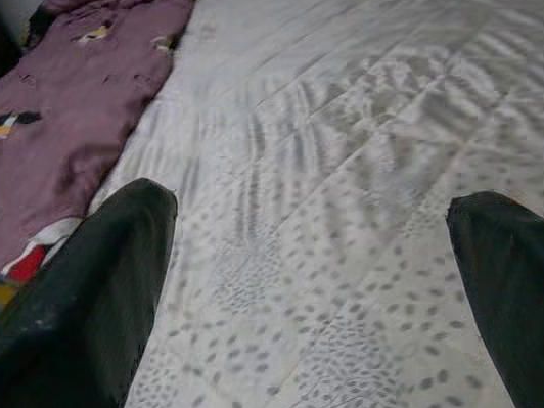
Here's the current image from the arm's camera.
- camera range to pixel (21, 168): 537 millimeters
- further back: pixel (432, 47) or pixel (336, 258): pixel (432, 47)
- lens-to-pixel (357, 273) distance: 311 millimeters
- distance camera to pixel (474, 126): 408 millimeters
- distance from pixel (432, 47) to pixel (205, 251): 430 millimeters
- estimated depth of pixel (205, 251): 374 millimeters
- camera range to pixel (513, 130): 386 millimeters
